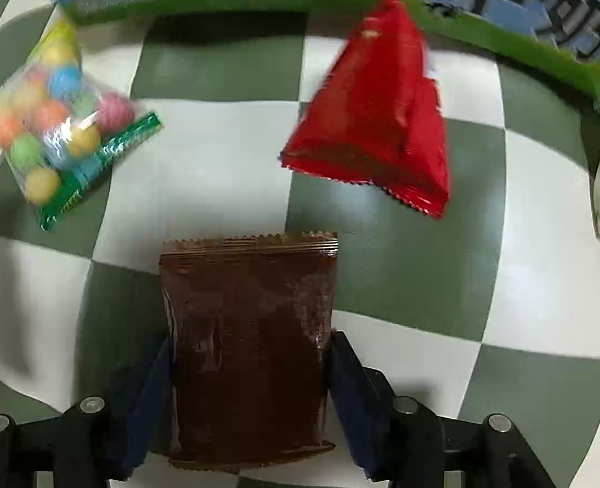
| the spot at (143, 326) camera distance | 4.6 inches |
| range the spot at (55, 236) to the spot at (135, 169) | 1.8 inches |
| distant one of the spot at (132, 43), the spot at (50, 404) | the spot at (132, 43) |
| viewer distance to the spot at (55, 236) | 4.7 inches |
